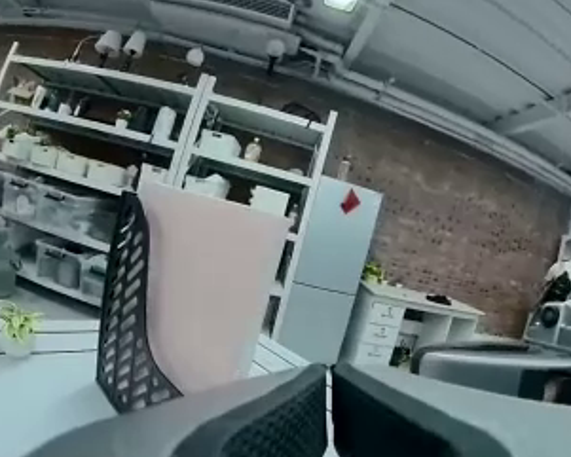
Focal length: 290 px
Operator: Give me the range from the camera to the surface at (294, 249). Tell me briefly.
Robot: The surface at (294, 249) sits about 7.2 feet away.
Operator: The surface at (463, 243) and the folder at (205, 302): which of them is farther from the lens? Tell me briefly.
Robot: The surface at (463, 243), it's more distant.
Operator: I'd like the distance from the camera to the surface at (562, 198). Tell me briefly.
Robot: The camera is 10.2 feet from the surface at (562, 198).
